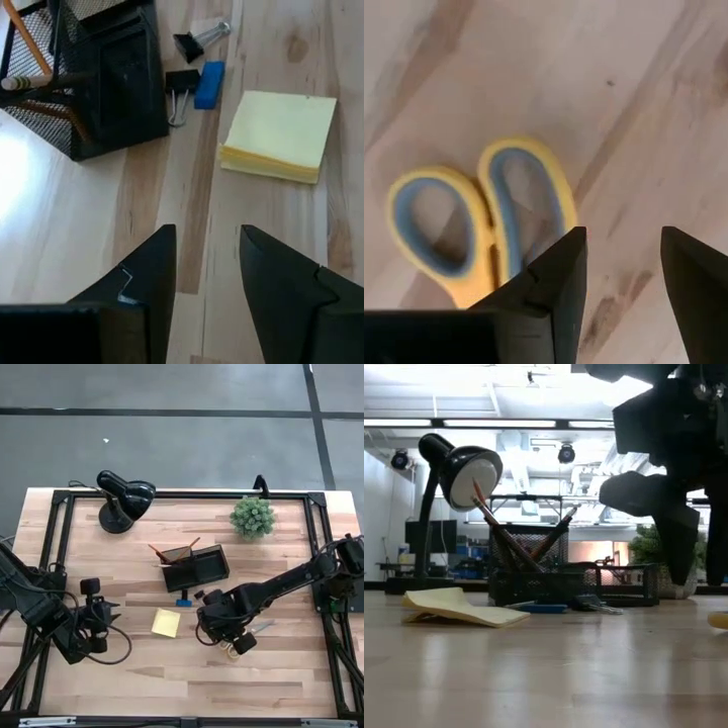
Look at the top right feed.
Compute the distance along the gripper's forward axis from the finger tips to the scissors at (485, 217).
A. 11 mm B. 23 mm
B

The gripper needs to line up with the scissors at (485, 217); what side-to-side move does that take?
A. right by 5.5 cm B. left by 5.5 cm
B

